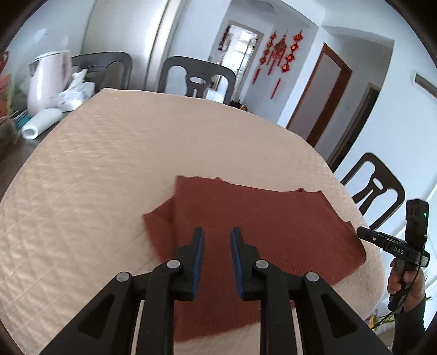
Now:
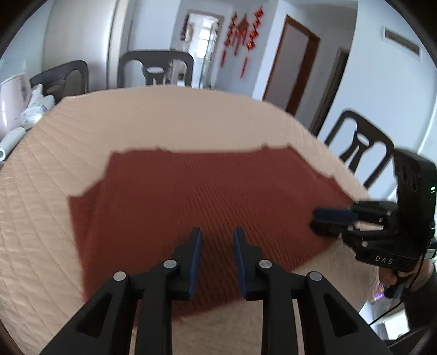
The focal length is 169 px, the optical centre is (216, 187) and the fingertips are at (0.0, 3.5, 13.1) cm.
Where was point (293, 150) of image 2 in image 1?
[322, 195]
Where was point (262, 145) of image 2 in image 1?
[299, 189]
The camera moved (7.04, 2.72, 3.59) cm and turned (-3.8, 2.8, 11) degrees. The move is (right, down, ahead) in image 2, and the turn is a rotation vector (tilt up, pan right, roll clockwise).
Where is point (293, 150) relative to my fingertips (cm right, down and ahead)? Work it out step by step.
Same point in image 1: (322, 195)
Lens distortion: too large to triangulate
Depth by eye ~ 30.5 cm
Right of the camera ~ 15.3 cm
Down from the camera ~ -7.4 cm
Offset = (right, down, depth) - fingertips = (15.3, -7.4, 30.5) - (0.0, 3.5, 13.1) = (15.3, -10.9, 17.4) cm
Between the fingers? no
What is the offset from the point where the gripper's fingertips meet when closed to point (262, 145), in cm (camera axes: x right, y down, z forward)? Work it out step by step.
Same point in image 1: (299, 189)
Lens distortion: too large to triangulate
Depth by eye ~ 31.9 cm
Right of the camera ~ 9.2 cm
Down from the camera ~ -8.4 cm
Offset = (right, down, depth) - fingertips = (9.2, -8.4, 31.9) - (0.0, 3.5, 13.1) = (9.2, -11.9, 18.8) cm
Between the fingers? no
